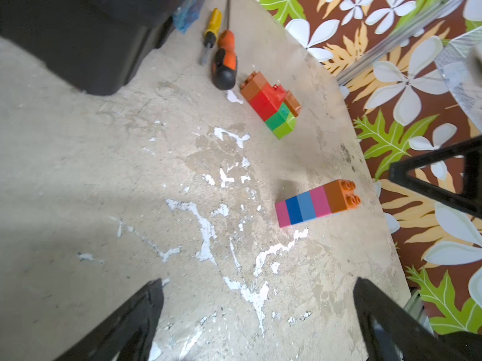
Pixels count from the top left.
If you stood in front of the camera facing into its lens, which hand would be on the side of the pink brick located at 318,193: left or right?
left
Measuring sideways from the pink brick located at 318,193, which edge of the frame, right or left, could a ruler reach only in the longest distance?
left
